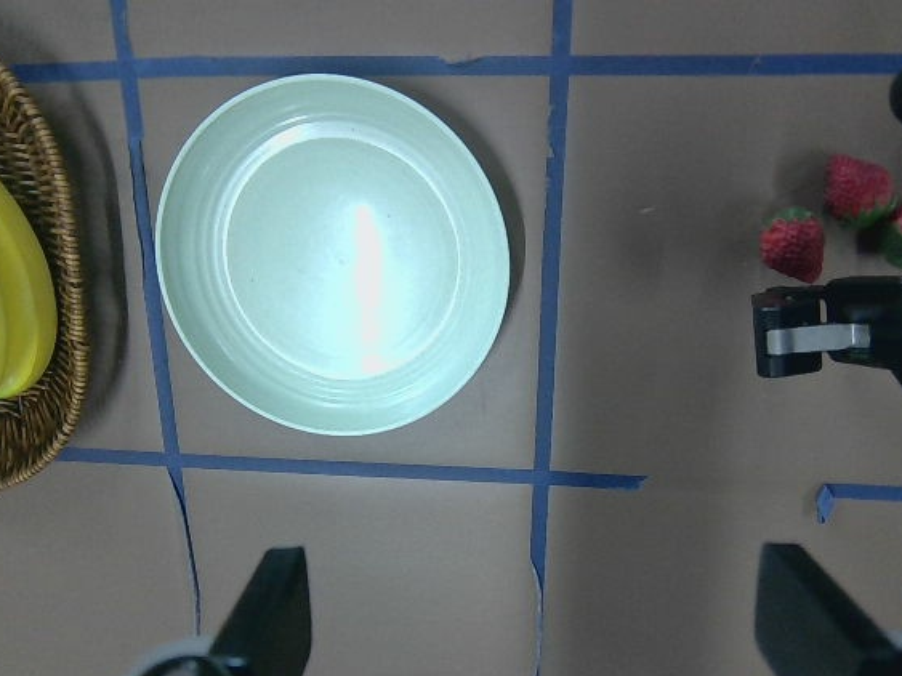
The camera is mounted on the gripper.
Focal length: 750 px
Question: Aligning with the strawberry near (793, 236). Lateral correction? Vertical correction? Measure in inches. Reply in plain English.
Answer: Move 5.6 in right and 2.6 in up to align with the strawberry near (793, 236).

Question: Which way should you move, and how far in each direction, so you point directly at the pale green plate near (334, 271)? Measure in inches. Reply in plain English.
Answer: Go 4.0 in left and 1.8 in up.

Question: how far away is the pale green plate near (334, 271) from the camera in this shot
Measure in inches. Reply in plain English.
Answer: Roughly 17.0 in.

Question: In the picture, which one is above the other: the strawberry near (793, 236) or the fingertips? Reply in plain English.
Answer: The strawberry near (793, 236) appears above the fingertips in the picture.

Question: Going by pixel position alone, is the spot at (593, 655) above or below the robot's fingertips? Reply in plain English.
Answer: In the image, the spot at (593, 655) is below the robot's fingertips.

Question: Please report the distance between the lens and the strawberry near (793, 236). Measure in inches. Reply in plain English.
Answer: I'd say 14.9 in.

